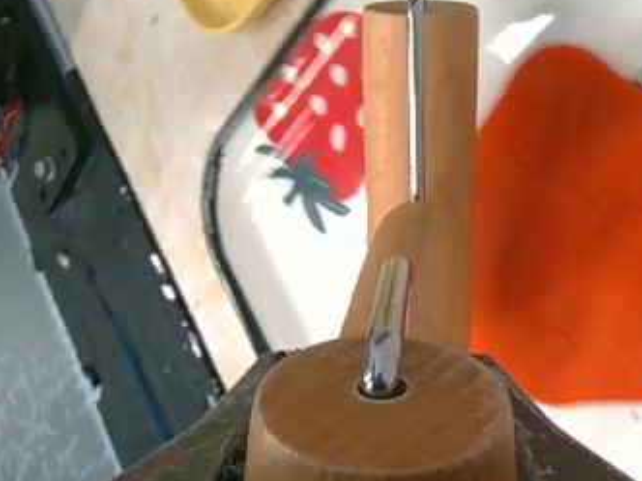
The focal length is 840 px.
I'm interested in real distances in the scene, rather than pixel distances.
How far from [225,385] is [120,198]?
4.78 inches

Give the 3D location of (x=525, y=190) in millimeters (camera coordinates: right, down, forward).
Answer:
(65, -16, 260)

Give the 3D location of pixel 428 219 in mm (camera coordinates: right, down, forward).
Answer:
(26, -5, 201)

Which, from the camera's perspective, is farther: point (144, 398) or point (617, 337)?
point (144, 398)

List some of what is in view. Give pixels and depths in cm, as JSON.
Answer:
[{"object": "light wooden rolling pin", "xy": [420, 134], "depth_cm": 21.1}]

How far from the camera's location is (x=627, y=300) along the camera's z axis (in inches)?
9.35

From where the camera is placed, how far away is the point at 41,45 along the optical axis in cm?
50.3

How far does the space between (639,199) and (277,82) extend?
6.56 inches

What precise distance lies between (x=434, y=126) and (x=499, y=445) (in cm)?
13.5

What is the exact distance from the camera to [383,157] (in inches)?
8.61

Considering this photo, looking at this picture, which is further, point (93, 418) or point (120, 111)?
point (93, 418)

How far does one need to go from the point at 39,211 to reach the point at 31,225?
16 mm

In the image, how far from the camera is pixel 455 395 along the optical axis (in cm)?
9.3

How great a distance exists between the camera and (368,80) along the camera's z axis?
0.725 feet

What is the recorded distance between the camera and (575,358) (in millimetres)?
254

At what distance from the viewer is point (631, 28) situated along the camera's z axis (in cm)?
22.7

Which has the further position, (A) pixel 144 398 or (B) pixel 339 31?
(A) pixel 144 398

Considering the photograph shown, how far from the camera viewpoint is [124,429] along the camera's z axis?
0.48m
